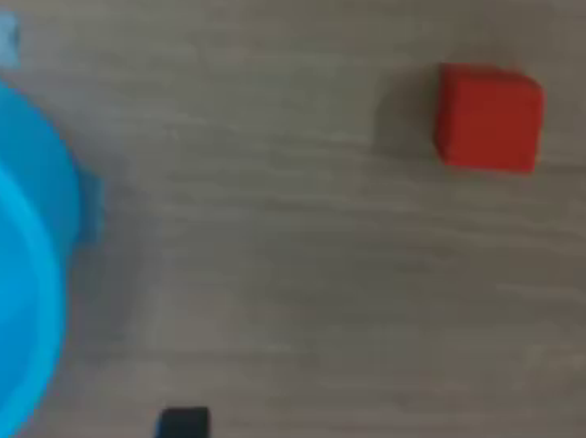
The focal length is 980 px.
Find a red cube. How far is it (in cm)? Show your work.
Location: (492, 108)
Edges: (437, 114), (542, 123)
Span in pixels = sqrt((542 - 437)^2 + (123 - 114)^2) = 105 px
Actual span ≈ 3.0 cm
Distance from the camera = focal length * actual span / span in pixels = 980 * 3.0 / 105 = 28.0 cm
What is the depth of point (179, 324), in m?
0.314
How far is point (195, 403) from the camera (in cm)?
32.0
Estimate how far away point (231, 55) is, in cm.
29.6
